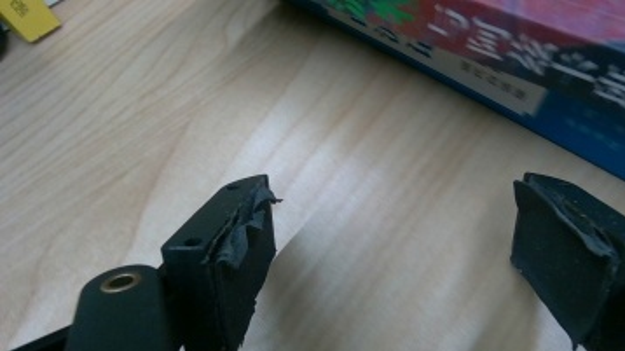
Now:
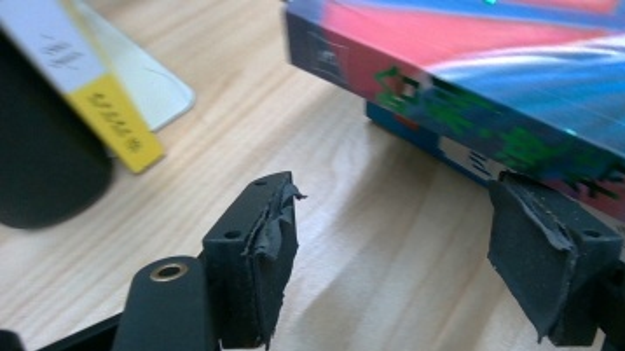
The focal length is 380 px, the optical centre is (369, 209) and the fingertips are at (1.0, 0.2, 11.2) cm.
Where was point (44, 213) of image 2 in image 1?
out of view
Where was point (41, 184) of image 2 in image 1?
out of view
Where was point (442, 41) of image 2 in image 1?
out of view
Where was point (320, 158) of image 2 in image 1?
[215, 24]
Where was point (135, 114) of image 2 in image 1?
out of view
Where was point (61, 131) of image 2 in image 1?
out of view
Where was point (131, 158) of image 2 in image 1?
[23, 25]
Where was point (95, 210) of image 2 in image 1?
out of view
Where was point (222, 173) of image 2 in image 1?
[119, 41]
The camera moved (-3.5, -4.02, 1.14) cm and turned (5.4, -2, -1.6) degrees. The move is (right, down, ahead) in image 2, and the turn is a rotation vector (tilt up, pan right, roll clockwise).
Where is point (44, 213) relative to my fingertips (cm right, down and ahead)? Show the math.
Same point in image 1: out of view, so can't triangulate
Estimated depth ~ 13.0 cm
Right of the camera ~ -11.3 cm
Down from the camera ~ 0.1 cm
From the fingertips = (right, down, depth) - fingertips = (-11.3, 0.1, 13.0) - (1.0, 0.2, 11.2) = (-12.3, -0.1, 1.8) cm
Between the fingers? no
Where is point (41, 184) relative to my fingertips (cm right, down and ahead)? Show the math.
Same point in image 1: out of view, so can't triangulate
Estimated depth ~ 12.3 cm
Right of the camera ~ -10.8 cm
Down from the camera ~ -0.8 cm
From the fingertips = (right, down, depth) - fingertips = (-10.8, -0.8, 12.3) - (1.0, 0.2, 11.2) = (-11.8, -1.0, 1.1) cm
Between the fingers? no
